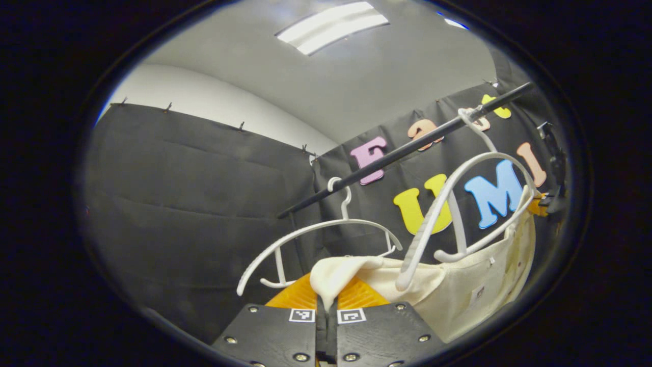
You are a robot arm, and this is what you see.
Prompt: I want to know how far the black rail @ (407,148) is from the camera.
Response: 9.0in

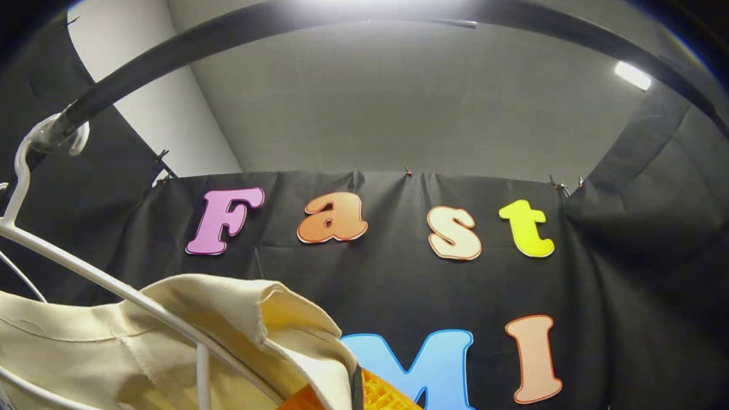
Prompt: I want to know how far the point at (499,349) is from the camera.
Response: 21.7in

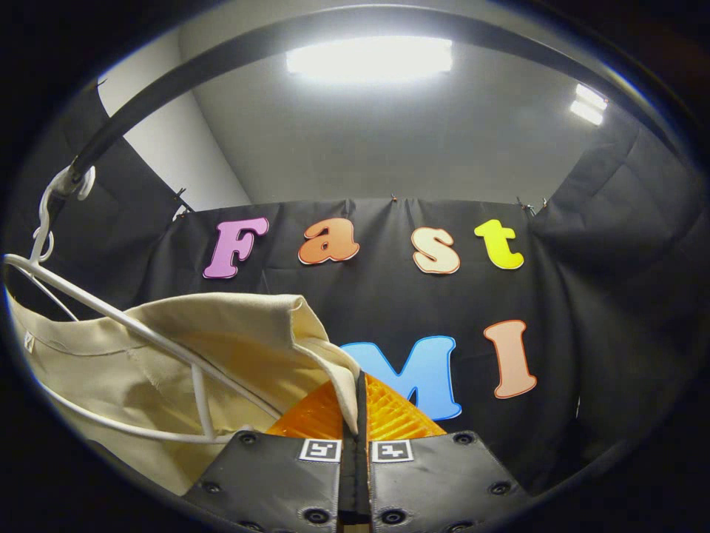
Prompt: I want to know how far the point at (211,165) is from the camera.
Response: 73.3in

